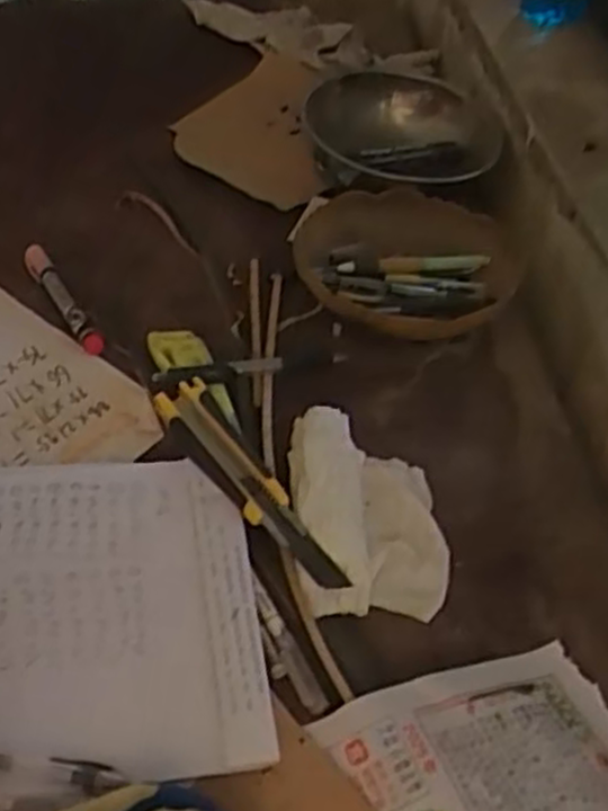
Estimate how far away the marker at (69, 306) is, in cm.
71.2
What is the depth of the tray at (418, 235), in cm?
70.6
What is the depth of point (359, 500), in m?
0.542
